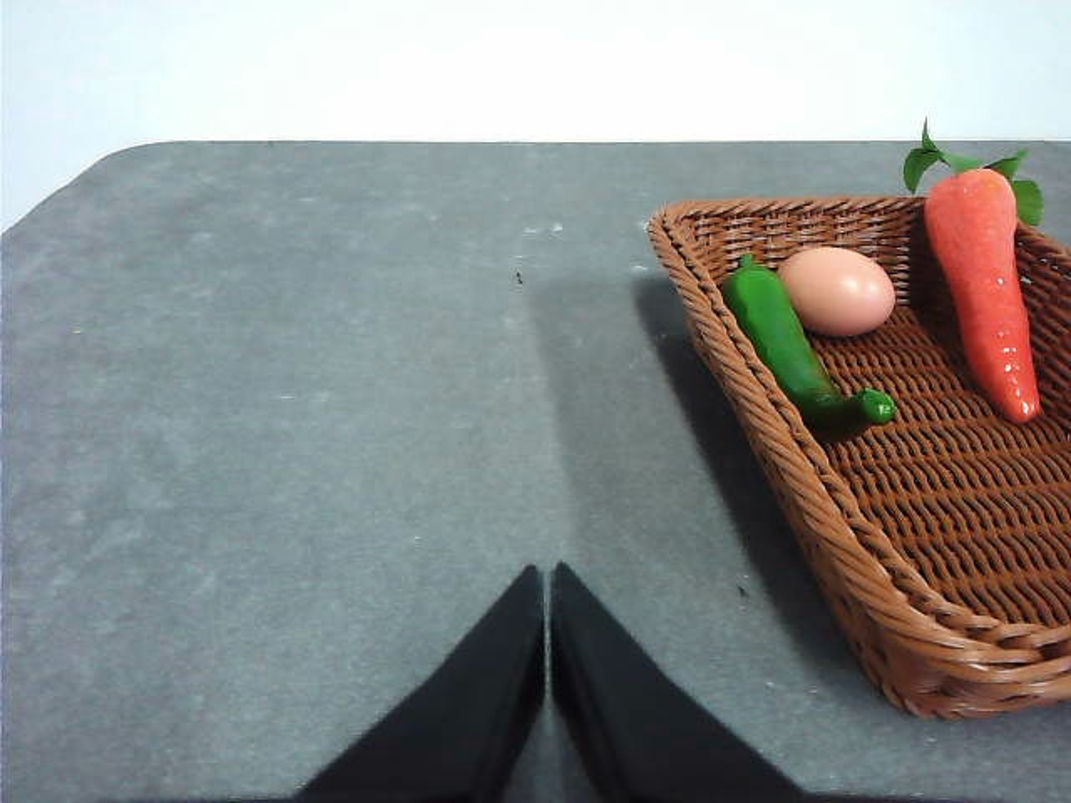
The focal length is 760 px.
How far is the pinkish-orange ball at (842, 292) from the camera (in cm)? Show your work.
Physical size ≈ 4.7 cm
Opposite edges: (820, 248), (863, 333)
Apparent size = √((863 − 820)² + (333 − 248)²) = 95 px
Distance from the camera = focal length × physical size / apparent size = 760 × 4.7 / 95 = 37.6 cm
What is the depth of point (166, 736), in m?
0.22
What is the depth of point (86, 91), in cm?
63.6
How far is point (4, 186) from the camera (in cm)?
66.8
